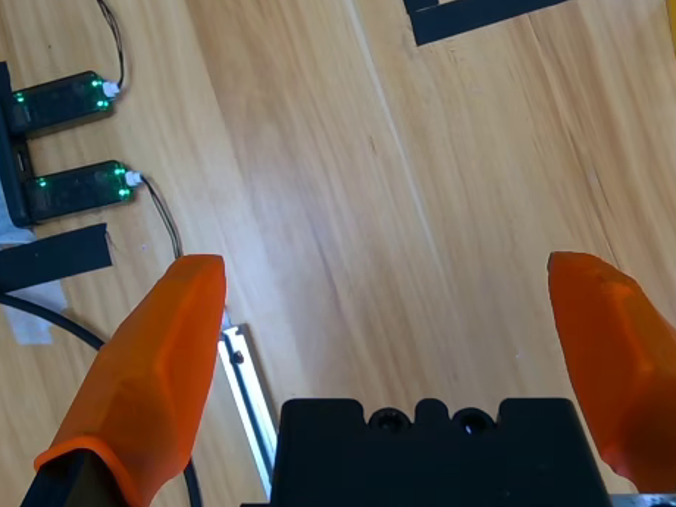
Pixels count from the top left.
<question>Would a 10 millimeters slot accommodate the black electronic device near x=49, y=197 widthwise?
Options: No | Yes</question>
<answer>No</answer>
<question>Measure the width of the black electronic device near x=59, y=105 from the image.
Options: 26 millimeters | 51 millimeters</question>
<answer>26 millimeters</answer>
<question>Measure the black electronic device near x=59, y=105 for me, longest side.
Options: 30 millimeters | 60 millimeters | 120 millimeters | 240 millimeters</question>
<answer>60 millimeters</answer>
